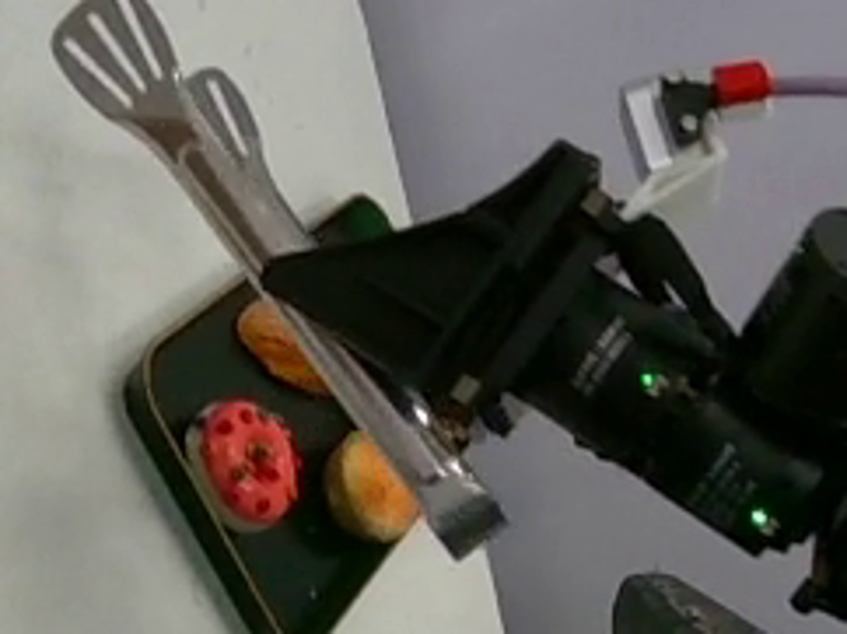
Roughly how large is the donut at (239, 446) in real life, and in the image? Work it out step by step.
Real span ≈ 6.6 cm
Edge pixels: (218, 403), (275, 519)
Span in the image = √((275 − 218)² + (519 − 403)²) = 129 px
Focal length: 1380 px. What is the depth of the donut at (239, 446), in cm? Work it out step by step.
Distance = focal length × real span / span in the image = 1380 × 6.6 / 129 = 70.6 cm
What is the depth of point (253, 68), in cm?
87.9
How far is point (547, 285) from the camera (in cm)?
47.7
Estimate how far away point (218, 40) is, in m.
0.85
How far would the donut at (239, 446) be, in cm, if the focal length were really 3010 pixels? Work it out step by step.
Distance = focal length × real span / span in the image = 3010 × 6.6 / 129 = 154.0 cm
